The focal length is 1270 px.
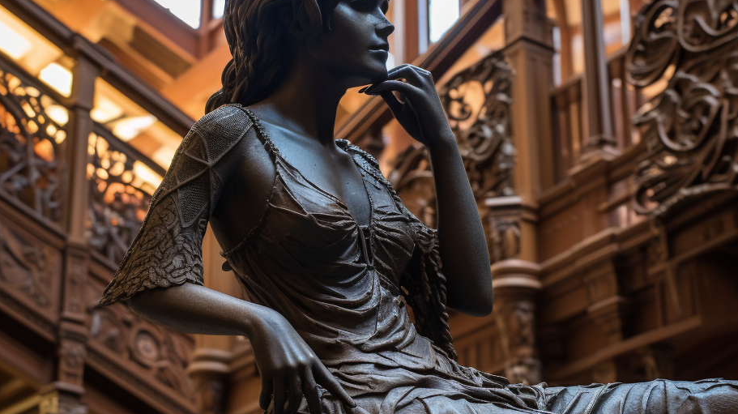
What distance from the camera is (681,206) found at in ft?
16.0

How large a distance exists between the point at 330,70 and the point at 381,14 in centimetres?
13

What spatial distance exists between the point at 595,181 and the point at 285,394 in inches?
158

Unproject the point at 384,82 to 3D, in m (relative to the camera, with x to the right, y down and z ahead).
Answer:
(0.03, -0.21, 2.15)

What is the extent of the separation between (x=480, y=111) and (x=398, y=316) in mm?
4253

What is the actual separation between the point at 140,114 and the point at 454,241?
1215 cm

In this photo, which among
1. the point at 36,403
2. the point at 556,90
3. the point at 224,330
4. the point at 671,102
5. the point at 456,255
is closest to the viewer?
the point at 224,330

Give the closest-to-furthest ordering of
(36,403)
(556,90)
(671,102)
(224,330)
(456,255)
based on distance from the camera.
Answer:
(224,330) → (456,255) → (671,102) → (556,90) → (36,403)

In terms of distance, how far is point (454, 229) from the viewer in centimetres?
220

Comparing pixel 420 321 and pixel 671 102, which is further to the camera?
pixel 671 102

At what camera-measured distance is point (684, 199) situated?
4.80 meters

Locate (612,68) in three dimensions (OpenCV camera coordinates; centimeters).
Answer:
(127, -72, 659)

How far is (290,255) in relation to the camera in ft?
6.50

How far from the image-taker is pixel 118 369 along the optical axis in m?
7.64

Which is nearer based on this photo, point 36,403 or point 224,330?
point 224,330

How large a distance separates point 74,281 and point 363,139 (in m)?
1.91

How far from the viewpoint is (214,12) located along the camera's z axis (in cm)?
1509

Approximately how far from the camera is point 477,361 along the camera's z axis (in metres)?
5.99

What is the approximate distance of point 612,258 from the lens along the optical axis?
17.4ft

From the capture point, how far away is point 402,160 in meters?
6.49

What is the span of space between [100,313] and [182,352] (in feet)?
2.21

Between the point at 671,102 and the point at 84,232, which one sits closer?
the point at 671,102

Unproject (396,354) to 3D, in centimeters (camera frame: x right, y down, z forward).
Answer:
(4, 23, 198)
